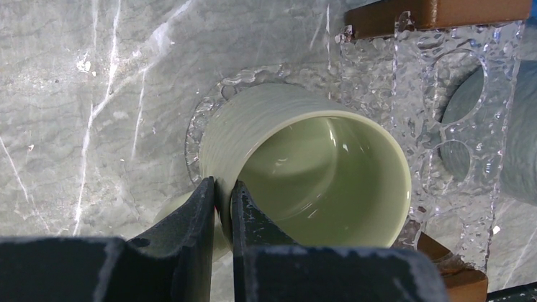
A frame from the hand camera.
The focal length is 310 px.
1. The green mug located at column 309, row 155, left or right of the fingertips, and how much? Reply in plain English.
It's 5.2 cm right.
2. Is the green mug located at column 309, row 155 still farther away than 2 cm along the line the tool tip is pointing?
yes
